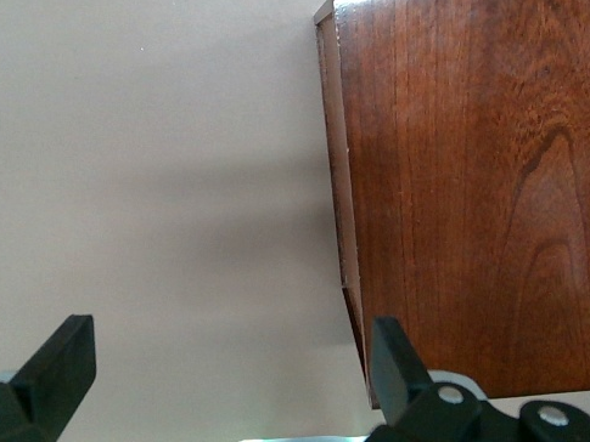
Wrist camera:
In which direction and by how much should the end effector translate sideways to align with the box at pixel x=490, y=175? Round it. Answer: 7 in to the right.
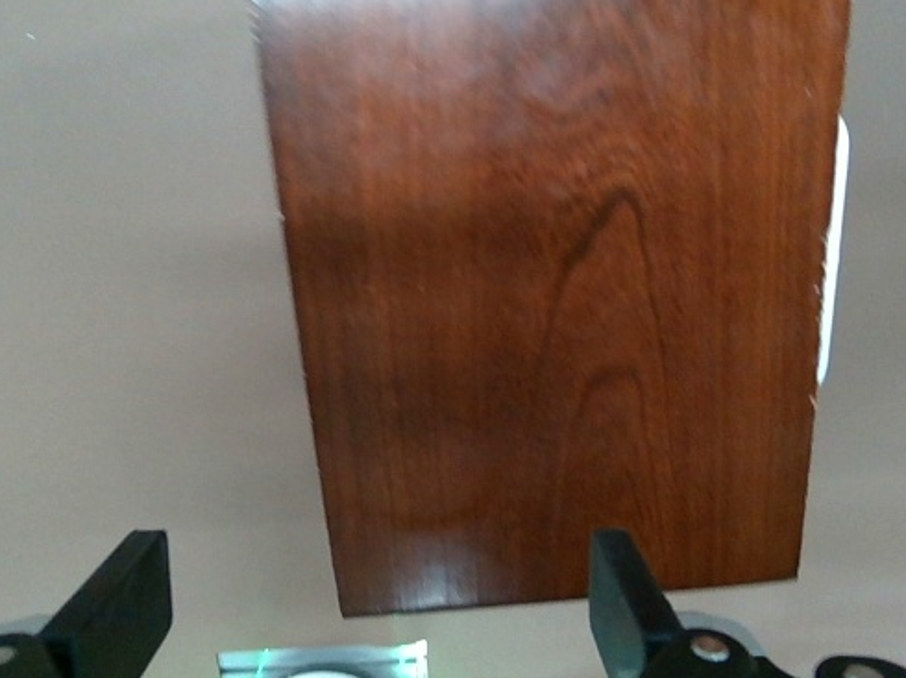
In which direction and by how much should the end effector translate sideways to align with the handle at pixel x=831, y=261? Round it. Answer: 8 in to the right.
